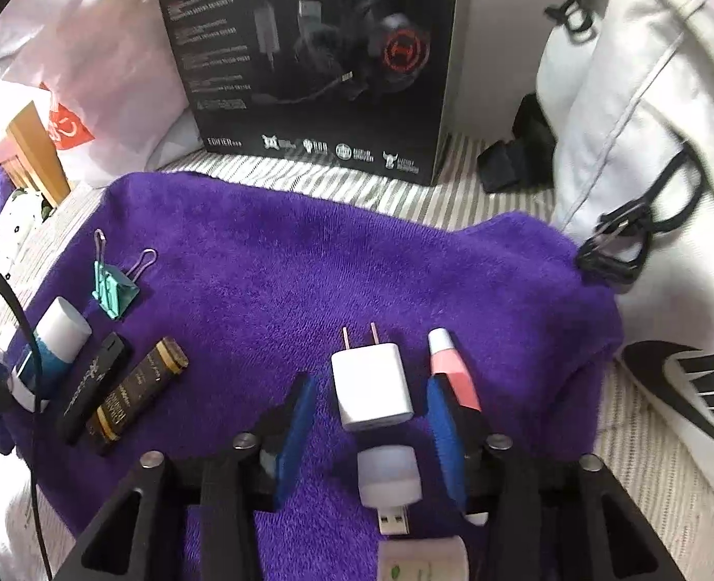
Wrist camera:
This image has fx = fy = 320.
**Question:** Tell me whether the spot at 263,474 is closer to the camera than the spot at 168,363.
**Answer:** Yes

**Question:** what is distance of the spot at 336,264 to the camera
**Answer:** 6.4 inches

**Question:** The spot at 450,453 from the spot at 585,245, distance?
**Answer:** 3.5 inches

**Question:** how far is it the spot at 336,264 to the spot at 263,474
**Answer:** 4.4 inches

